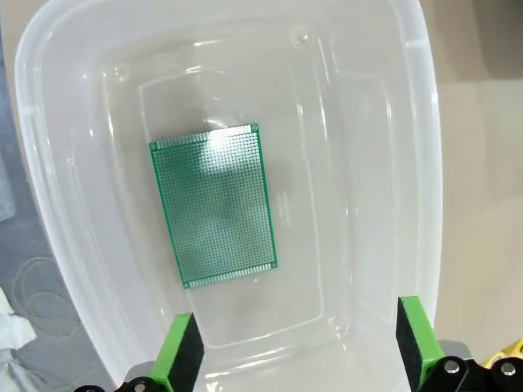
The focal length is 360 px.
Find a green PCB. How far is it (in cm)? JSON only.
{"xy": [209, 173], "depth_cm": 26.5}
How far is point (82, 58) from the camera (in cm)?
21.0
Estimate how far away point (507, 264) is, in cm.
38.3
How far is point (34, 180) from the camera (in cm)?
14.1
